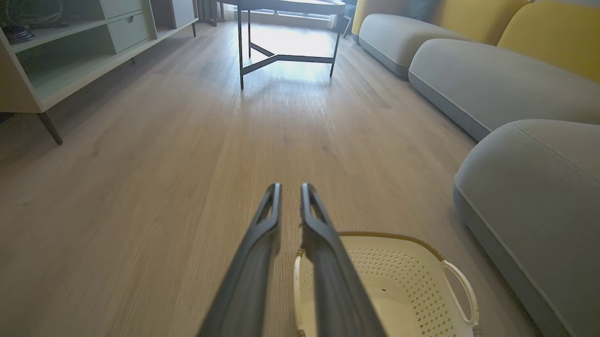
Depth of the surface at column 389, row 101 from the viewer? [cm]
About 142.0 cm.
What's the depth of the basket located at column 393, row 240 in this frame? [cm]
About 47.5 cm.
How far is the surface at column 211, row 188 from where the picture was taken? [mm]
About 743 mm.
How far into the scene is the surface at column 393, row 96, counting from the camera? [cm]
About 148.6 cm.
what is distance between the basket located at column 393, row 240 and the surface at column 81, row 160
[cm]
About 103.0 cm.
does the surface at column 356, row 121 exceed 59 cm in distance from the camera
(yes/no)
Yes.
